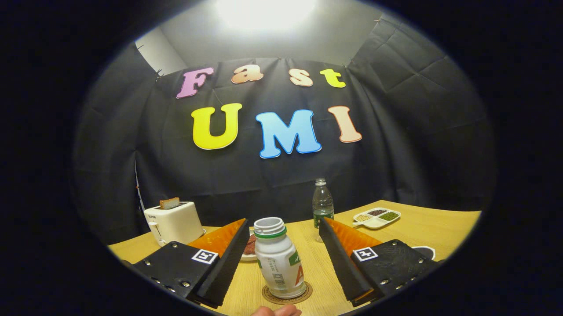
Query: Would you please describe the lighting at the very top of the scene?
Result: Bright, overexposed overhead light
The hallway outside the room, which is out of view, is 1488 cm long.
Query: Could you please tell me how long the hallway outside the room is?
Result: 1488 cm
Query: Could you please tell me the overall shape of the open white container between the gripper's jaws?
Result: Roughly cylindrical, like a bottle
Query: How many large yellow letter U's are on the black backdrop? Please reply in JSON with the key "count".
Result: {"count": 1}
Query: Work out how far the toaster at (173, 223) is from the camera's viewpoint.
Result: 27.1 centimeters
